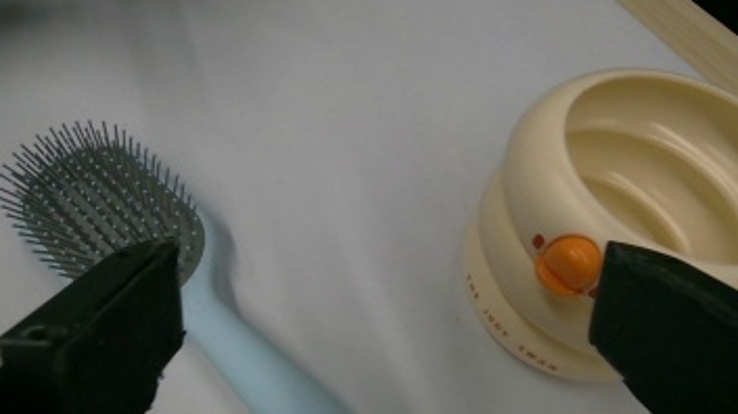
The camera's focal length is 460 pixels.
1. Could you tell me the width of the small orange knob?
That'd be about 20 mm.
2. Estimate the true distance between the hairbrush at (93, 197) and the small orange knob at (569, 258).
About 211 mm.
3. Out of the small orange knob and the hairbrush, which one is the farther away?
The hairbrush is the farther one.
